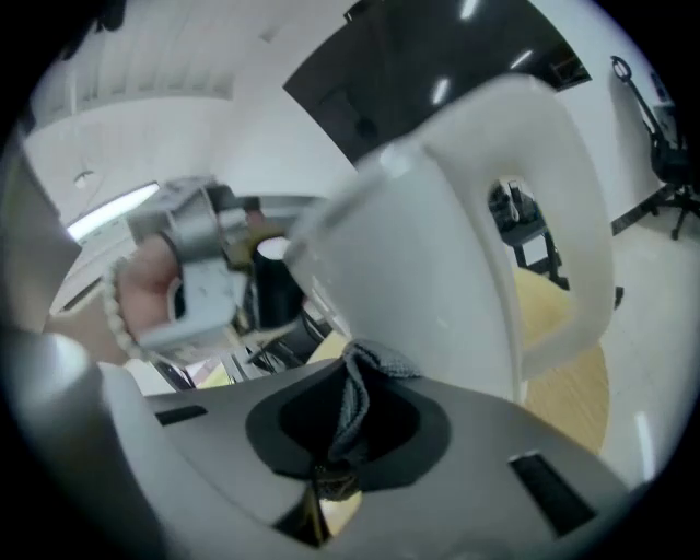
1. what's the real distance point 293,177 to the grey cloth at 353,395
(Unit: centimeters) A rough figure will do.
~143 cm
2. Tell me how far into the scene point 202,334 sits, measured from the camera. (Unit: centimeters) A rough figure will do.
That's 8 cm.
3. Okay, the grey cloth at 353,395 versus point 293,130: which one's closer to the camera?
That would be the grey cloth at 353,395.
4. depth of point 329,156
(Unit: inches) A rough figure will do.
I'd say 38 in.
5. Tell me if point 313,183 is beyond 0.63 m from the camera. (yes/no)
yes
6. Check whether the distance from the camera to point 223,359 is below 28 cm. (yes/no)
no
